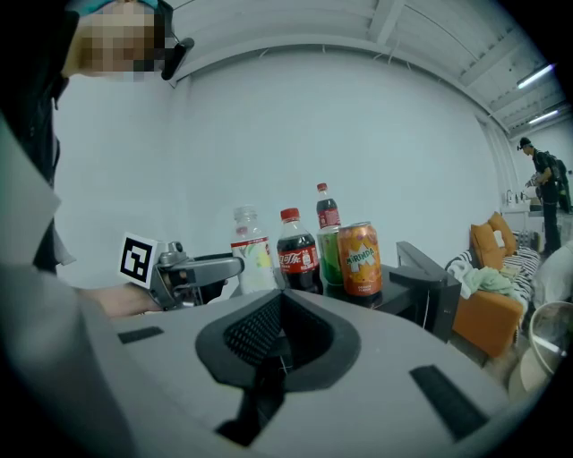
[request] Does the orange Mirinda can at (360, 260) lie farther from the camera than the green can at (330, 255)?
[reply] nope
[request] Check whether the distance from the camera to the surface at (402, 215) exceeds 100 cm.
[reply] nope
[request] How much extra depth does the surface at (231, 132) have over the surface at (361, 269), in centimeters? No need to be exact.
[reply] about 54 cm
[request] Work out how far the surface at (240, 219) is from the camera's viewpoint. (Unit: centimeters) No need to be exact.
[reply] about 22 cm
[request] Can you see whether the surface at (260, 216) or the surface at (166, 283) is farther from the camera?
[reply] the surface at (260, 216)
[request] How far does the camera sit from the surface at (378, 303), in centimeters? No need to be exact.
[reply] about 16 cm
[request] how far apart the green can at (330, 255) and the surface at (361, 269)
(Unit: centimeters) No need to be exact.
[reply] about 7 cm
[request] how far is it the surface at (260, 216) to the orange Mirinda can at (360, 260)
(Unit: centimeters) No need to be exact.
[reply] about 59 cm
